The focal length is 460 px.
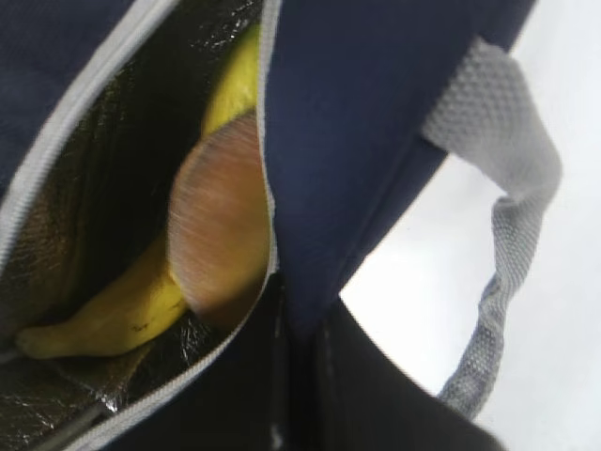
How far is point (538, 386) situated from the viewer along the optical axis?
329 millimetres

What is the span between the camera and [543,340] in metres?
0.329

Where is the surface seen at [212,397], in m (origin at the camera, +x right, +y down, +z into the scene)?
(-0.013, 0.028, 0.068)

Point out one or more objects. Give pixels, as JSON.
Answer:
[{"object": "banana", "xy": [121, 304]}, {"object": "bread", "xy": [219, 225]}]

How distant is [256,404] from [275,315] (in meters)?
0.029

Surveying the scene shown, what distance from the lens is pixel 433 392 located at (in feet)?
1.096

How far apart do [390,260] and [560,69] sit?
0.601ft

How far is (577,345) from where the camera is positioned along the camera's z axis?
32.7 centimetres

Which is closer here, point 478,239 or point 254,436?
point 254,436

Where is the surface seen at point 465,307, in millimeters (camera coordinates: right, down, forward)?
(117, 72, 334)

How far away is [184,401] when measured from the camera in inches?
2.64

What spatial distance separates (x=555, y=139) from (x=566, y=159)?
0.053 feet

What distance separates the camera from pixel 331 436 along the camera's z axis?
5.9 cm

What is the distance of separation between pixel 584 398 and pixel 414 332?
0.125m

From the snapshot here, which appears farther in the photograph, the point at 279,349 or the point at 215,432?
the point at 279,349

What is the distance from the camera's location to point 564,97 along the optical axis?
332mm

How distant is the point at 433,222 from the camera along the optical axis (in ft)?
1.105

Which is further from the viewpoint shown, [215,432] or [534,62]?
[534,62]
